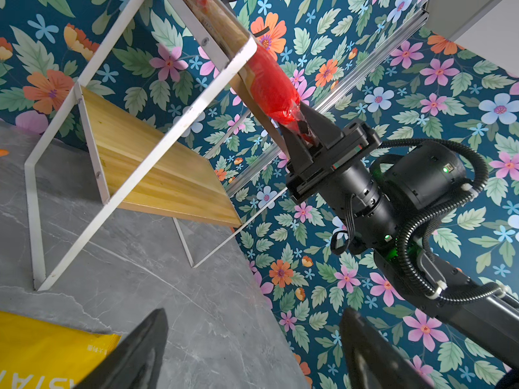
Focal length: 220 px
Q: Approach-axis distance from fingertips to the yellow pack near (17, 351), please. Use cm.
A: The yellow pack near (17, 351) is 6.3 centimeters ahead.
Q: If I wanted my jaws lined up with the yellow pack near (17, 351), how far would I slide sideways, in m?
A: Close to 0.225 meters to the left.
